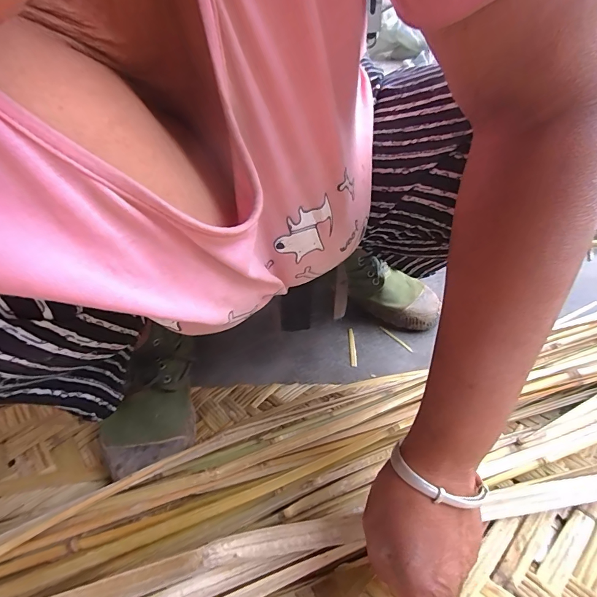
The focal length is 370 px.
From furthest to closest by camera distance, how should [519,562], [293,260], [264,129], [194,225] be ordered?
[519,562], [293,260], [264,129], [194,225]

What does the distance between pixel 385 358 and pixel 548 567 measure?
261 mm

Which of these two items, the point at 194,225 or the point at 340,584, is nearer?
the point at 194,225

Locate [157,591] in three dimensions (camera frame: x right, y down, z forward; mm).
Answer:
(-99, 207, 259)

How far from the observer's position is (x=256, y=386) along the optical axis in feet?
1.517

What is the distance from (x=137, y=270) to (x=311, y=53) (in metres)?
0.118

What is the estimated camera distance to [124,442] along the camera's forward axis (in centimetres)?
38.4

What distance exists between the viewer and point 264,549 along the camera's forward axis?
0.271 m

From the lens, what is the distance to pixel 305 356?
0.502 m

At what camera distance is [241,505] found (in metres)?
0.303

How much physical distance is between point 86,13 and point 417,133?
22.8 centimetres

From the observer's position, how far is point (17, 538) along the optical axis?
0.277 meters

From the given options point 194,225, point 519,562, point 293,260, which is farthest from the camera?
point 519,562

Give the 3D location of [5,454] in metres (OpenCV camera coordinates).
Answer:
(-0.321, 0.173, 0.418)

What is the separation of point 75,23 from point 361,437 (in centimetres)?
32.2

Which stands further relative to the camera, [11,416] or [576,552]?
[11,416]

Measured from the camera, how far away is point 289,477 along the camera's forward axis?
31.6cm

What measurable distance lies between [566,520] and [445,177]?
31.2cm

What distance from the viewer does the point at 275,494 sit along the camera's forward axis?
30.9 cm

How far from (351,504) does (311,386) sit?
0.149 m

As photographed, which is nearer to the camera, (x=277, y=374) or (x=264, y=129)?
(x=264, y=129)

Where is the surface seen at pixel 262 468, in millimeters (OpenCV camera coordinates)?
(-30, 147, 318)

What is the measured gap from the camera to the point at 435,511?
0.216 metres
